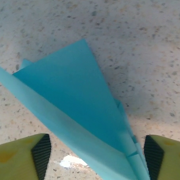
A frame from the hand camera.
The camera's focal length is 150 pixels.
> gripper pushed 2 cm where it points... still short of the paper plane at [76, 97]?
yes
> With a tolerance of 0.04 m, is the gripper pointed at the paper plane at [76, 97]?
yes
